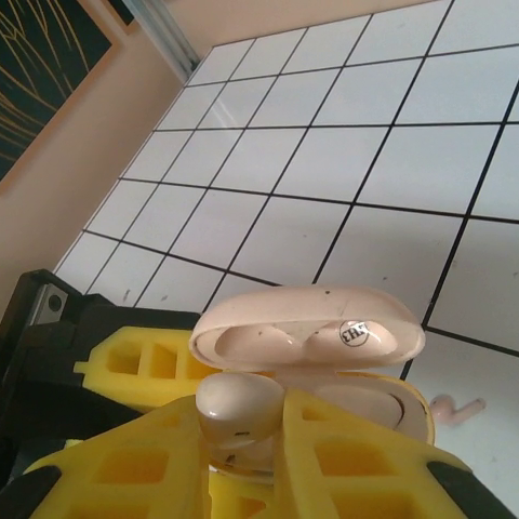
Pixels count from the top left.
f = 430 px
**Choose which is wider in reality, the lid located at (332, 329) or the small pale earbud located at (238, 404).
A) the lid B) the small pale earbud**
A

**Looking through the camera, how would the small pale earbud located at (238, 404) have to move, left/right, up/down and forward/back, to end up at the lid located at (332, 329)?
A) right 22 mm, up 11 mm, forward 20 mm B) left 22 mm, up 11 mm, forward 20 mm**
A

